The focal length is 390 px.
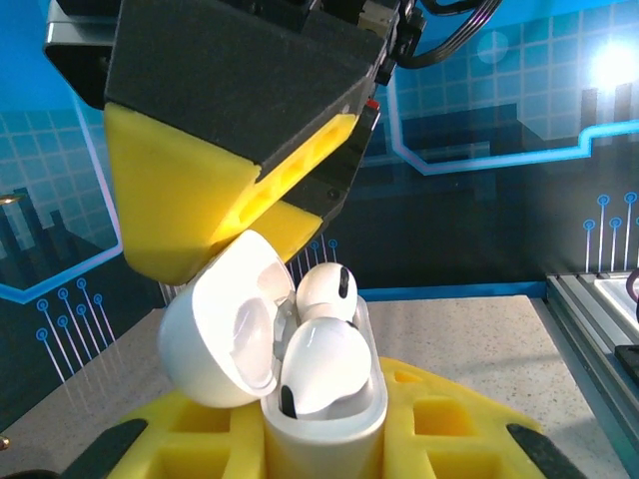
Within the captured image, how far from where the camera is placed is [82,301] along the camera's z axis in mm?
642

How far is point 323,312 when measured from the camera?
0.256 ft

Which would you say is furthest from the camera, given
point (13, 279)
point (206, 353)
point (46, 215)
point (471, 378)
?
point (46, 215)

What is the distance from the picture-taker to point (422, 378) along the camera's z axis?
0.08 meters

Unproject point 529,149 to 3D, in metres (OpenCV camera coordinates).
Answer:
(0.330, -0.141, 0.606)

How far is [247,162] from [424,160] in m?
0.61

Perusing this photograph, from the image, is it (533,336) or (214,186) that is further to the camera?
(533,336)

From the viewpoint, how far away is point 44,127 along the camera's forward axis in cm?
60.0

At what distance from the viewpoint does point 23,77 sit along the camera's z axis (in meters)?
0.57

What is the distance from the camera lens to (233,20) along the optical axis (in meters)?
0.08

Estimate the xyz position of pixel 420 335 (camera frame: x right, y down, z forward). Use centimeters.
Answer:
(14.6, 13.9, 55.8)

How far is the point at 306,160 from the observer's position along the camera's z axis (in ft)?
0.30

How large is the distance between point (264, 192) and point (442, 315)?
1.865ft

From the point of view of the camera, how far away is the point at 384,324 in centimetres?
60.4

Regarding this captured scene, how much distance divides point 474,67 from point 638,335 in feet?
1.41

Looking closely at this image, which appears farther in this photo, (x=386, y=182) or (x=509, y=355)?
(x=386, y=182)

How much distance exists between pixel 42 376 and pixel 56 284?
0.14m

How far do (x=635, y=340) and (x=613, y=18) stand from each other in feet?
1.42

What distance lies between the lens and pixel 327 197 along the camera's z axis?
182mm

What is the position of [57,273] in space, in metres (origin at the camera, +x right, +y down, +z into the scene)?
(-0.411, 0.055, 0.604)

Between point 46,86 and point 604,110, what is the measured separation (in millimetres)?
854

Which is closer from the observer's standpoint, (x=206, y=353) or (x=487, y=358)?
(x=206, y=353)

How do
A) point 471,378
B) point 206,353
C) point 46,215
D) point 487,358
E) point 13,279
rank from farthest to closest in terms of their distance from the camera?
point 46,215 → point 13,279 → point 487,358 → point 471,378 → point 206,353
